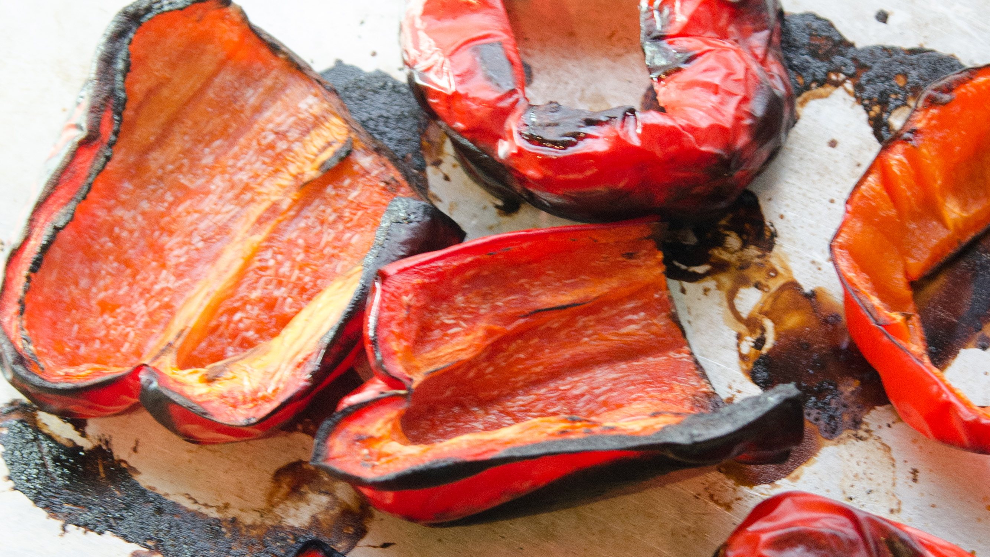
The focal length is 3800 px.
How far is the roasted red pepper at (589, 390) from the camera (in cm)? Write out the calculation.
Edge pixels: (354, 486), (795, 386)
True span ~ 8.7 cm
Span in pixels = sqrt((795 - 354)**2 + (486 - 386)**2) = 452 px
Distance from the camera = focal length * true span / span in pixels = 3800 * 8.7 / 452 = 73.1 cm
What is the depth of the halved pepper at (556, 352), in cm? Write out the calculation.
Edge pixels: (355, 486), (796, 388)
True span ~ 8.7 cm
Span in pixels = sqrt((796 - 355)**2 + (486 - 388)**2) = 452 px
Distance from the camera = focal length * true span / span in pixels = 3800 * 8.7 / 452 = 73.1 cm
